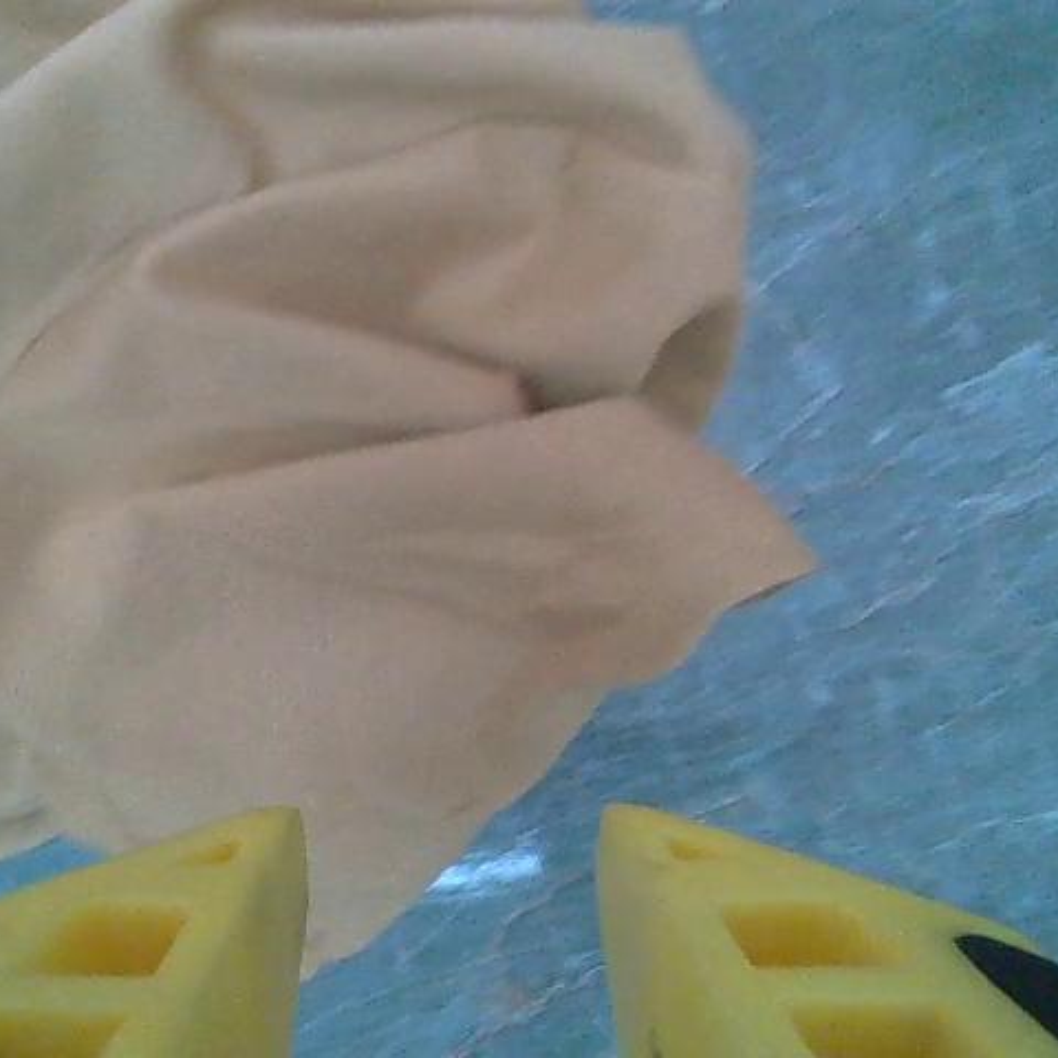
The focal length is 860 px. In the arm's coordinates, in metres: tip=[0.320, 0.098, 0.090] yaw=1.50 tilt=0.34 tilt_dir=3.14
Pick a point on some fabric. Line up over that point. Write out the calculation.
Fabric: pixel (232, 373)
Going straight down, the gripper lands at: (458, 733)
Offset right in the image ≈ -0.031 m
Offset up in the image ≈ 0.052 m
Image right, in the arm's axes = (cos(yaw), sin(yaw)) = (cos(1.50), sin(1.50)) = (0.071, 0.997)
Image up, in the arm's axes = (-sin(yaw), cos(yaw)) = (-0.997, 0.071)
Move = offset right · image right + offset up · image up = -0.031 · (0.071, 0.997) + 0.052 · (-0.997, 0.071) = (-0.054, -0.027) m
Goal = tip + move = (0.320, 0.098) + (-0.054, -0.027) = (0.266, 0.071) m
Length of the move = √((-0.054)² + (-0.027)²) = 0.060 m
Lined up before moving (within 0.02 m)? 0.060 ≥ 0.02, so no
